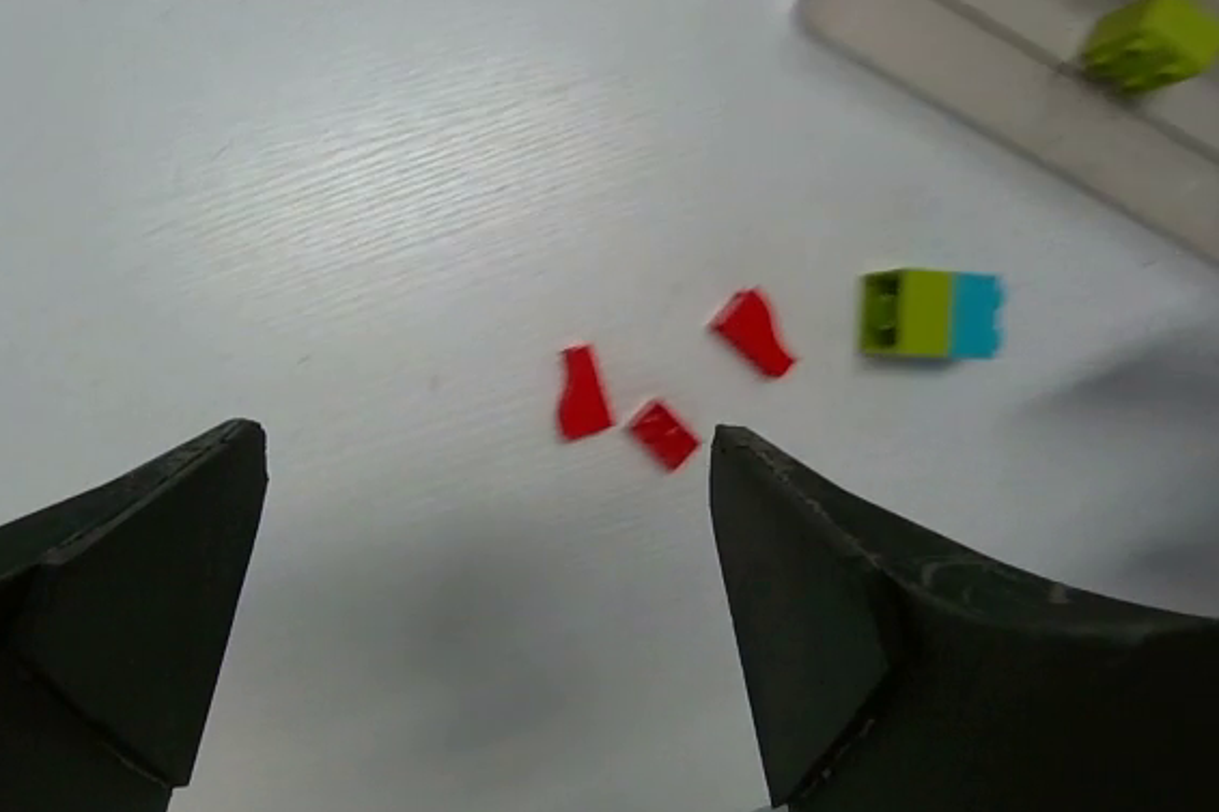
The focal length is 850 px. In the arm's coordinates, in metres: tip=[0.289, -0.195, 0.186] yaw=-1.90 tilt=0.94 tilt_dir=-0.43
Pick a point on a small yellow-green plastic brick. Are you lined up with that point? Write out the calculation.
Small yellow-green plastic brick: pixel (1159, 39)
Going straight down, the gripper lands at: (442, 412)
Error right in the picture ≈ 0.266 m
Error up in the picture ≈ 0.141 m
Picture right, in the arm's axes = (cos(yaw), sin(yaw)) = (cos(-1.90), sin(-1.90)) = (-0.323, -0.946)
Picture up, in the arm's axes = (-sin(yaw), cos(yaw)) = (0.946, -0.323)
Move = error right * picture right + error up * picture up = 0.266 * (-0.323, -0.946) + 0.141 * (0.946, -0.323) = (0.047, -0.297) m
New position = tip + move = (0.289, -0.195) + (0.047, -0.297) = (0.336, -0.492) m
Distance to move = sqrt(0.047^2 + (-0.297)^2) = 0.301 m
Lined up (within 0.02 m)? 0.301 >= 0.02, so no
